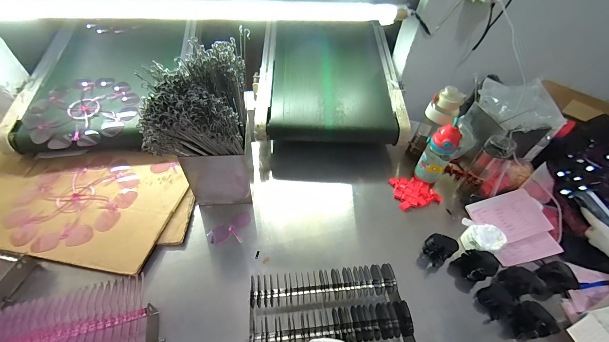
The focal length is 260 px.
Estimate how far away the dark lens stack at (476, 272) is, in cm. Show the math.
Endpoints: (454, 285), (496, 257)
Actual size ~ 12.5 cm
Apparent size = sqrt((496 - 454)**2 + (285 - 257)**2) = 50 px
Distance = focal length * actual size / apparent size = 260 * 12.5 / 50 = 65.0 cm
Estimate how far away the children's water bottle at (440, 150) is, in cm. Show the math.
Endpoints: (459, 118), (420, 180)
Actual size ~ 21.8 cm
Apparent size = sqrt((459 - 420)**2 + (180 - 118)**2) = 73 px
Distance = focal length * actual size / apparent size = 260 * 21.8 / 73 = 77.6 cm
